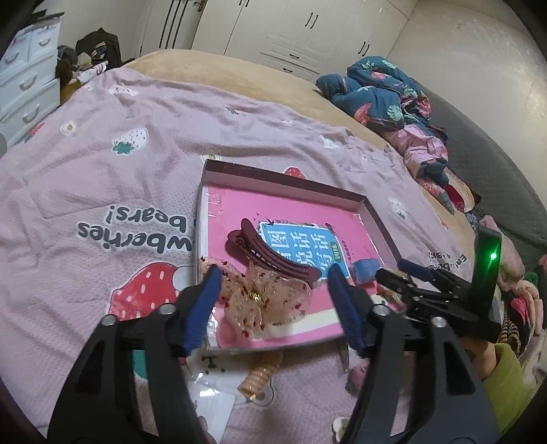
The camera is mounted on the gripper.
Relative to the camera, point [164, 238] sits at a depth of 20.3 cm.
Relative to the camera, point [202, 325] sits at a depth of 8.1 cm.
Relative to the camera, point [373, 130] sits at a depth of 105.6 cm.
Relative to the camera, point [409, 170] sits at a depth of 84.3 cm.
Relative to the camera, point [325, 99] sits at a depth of 116.7 cm.
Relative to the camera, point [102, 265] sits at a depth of 15.7 cm.
